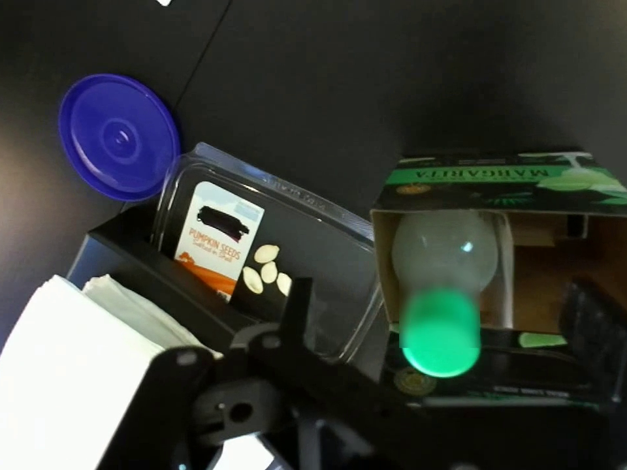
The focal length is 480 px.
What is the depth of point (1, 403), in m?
0.327
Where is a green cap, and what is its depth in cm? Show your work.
Position in the image: (439, 322)
Edge pixels: (440, 288), (440, 376)
Size in the image = 376 - 288 = 88 px
Physical size ≈ 3.1 cm
Depth = focal length × physical size / size in the image = 480 × 3.1 / 88 = 16.9 cm
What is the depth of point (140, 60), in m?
0.318
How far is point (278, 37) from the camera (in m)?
0.295
